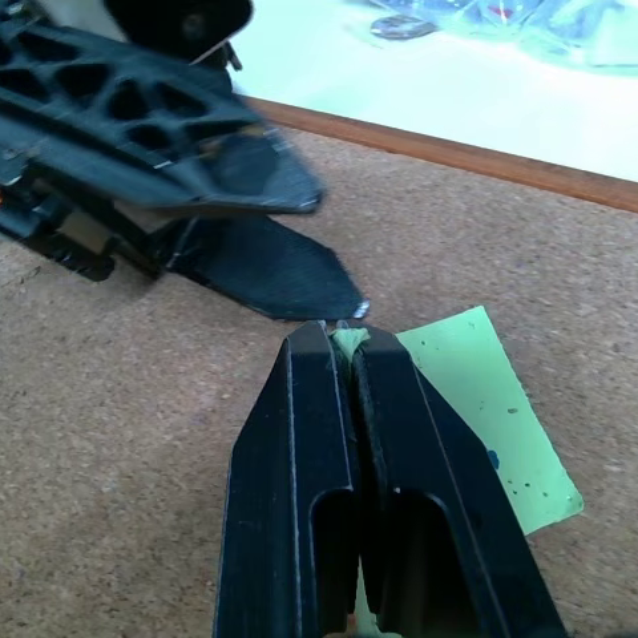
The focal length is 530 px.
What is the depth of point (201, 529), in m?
0.13
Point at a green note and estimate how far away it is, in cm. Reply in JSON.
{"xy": [497, 425], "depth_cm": 13.6}
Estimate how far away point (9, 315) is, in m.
0.19
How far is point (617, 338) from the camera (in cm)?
15.3
